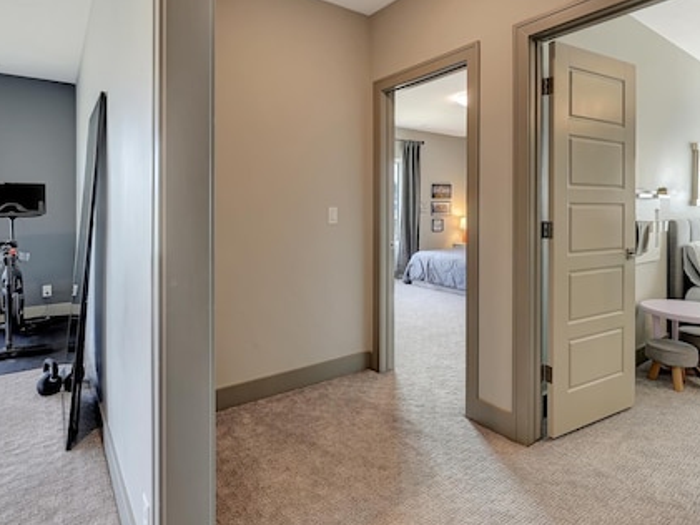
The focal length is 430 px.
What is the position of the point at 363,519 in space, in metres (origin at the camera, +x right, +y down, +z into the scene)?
(0.05, 0.98, 1.73)

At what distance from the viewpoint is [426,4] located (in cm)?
259

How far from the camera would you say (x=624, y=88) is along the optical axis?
2.46 metres

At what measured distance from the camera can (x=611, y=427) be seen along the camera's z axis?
2.44m

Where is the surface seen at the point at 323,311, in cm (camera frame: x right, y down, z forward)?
(-19, 33, 306)

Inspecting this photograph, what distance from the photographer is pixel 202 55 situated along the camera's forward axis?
3.54 feet

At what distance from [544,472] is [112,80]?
8.89 ft

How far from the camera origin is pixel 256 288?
9.08ft

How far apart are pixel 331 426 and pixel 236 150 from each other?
1713mm

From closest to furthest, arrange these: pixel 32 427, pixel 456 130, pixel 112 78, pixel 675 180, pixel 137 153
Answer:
1. pixel 137 153
2. pixel 112 78
3. pixel 32 427
4. pixel 675 180
5. pixel 456 130

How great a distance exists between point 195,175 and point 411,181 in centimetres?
689

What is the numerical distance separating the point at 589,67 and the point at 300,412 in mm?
2552

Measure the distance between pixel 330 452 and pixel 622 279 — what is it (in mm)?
1931

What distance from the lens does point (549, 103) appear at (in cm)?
212

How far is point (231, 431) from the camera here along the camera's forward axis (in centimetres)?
242

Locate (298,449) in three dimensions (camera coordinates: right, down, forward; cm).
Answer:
(-26, 93, 224)

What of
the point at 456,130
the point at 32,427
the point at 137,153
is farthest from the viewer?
the point at 456,130

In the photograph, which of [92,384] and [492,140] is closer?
[492,140]

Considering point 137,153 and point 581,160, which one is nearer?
point 137,153

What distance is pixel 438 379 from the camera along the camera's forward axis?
10.4ft

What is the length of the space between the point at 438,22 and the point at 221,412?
2706mm

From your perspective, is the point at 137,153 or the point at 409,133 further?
the point at 409,133

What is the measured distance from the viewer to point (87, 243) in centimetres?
228
